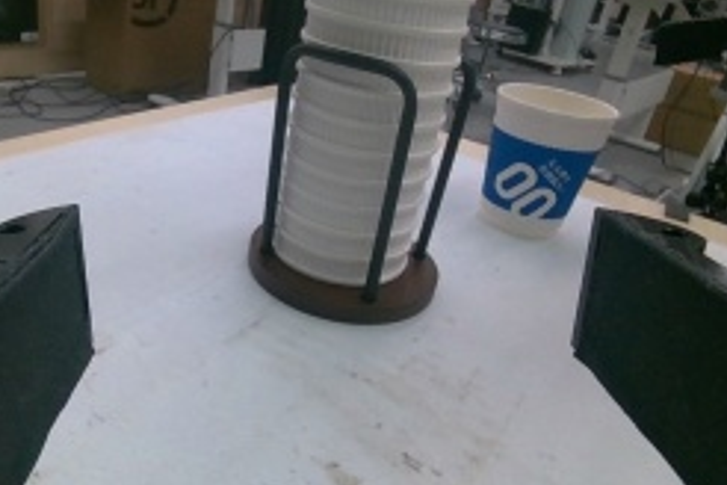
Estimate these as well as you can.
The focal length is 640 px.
- physical length of the cup: 4.2 inches
- viewer distance to the cup: 15.9 inches
- the cup - width: 2.5 inches
